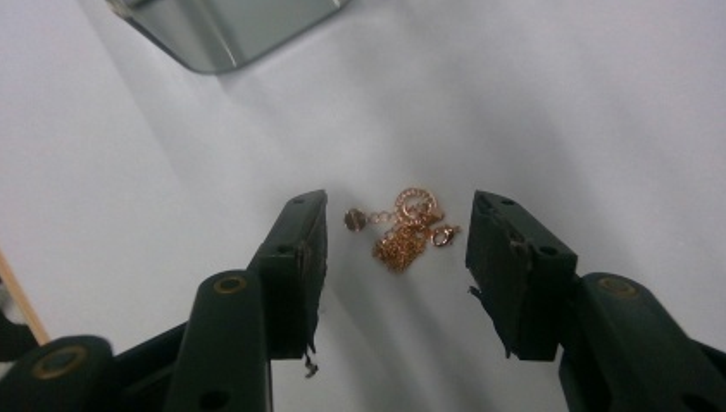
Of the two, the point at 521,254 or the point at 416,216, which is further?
the point at 416,216

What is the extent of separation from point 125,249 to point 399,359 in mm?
96

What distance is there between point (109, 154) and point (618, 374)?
14.3 cm

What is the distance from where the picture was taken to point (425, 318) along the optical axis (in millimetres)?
121

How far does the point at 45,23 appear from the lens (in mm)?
122

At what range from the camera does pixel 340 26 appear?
0.402ft

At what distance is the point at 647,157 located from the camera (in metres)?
0.12

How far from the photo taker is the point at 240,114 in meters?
0.12

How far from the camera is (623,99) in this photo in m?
0.12

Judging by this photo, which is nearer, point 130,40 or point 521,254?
point 521,254

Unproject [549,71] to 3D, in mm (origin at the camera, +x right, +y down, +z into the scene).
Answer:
(62, -44, 123)

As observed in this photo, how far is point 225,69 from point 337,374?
0.337 feet

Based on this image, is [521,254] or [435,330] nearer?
[521,254]

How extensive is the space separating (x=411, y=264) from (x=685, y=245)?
0.297 feet

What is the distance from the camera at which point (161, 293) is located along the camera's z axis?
0.12m

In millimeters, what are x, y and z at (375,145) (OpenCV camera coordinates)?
(4, -20, 122)

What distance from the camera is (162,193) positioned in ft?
0.40
